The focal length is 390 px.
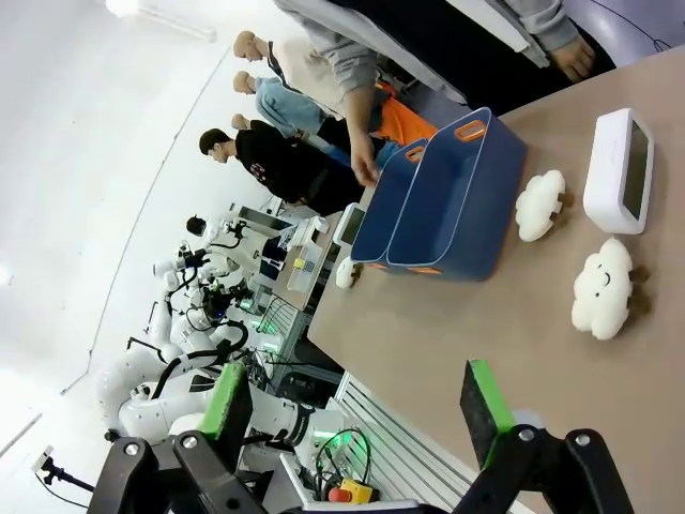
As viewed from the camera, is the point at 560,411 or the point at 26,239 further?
the point at 26,239

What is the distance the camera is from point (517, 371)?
444 mm

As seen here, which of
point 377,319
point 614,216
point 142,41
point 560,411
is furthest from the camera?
point 142,41

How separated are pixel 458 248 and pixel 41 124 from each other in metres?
4.907

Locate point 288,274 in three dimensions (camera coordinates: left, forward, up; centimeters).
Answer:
(40.7, 285.4, -7.5)

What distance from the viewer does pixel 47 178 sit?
3537 millimetres

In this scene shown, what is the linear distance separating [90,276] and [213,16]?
3607mm

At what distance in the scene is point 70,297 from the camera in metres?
3.947

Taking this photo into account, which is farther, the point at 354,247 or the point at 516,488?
the point at 354,247

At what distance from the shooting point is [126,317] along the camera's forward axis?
14.264 feet

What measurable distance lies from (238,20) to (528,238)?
16.124ft

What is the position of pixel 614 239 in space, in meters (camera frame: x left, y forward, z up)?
(-0.288, 0.341, 0.027)

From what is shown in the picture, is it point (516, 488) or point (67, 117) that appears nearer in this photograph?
point (516, 488)

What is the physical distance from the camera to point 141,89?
13.330 feet

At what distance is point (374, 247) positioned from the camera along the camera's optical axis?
90.7cm

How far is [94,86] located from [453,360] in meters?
4.998

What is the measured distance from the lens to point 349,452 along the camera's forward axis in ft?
3.331

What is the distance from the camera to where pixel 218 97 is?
467.3 centimetres

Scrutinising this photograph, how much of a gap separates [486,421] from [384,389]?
0.631m

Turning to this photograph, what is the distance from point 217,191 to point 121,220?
1.312 metres

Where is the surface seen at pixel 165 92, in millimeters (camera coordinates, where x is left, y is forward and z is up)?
(2274, 4260, 2195)

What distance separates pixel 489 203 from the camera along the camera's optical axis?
0.540 metres

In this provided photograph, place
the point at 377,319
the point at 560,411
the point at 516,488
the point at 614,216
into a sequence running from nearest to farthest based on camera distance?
the point at 516,488, the point at 614,216, the point at 560,411, the point at 377,319
